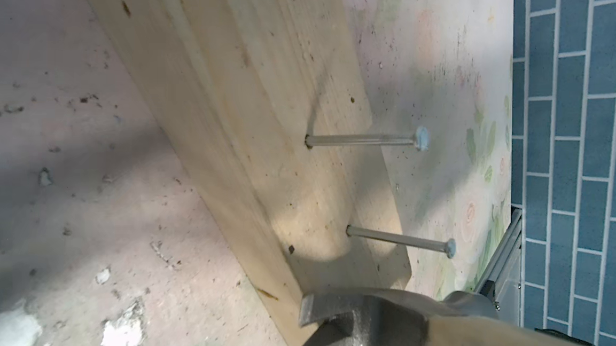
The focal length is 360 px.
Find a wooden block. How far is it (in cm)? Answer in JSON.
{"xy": [242, 64], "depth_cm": 11.4}
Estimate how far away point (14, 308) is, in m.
0.106
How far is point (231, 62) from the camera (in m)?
0.111
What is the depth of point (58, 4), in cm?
10.8
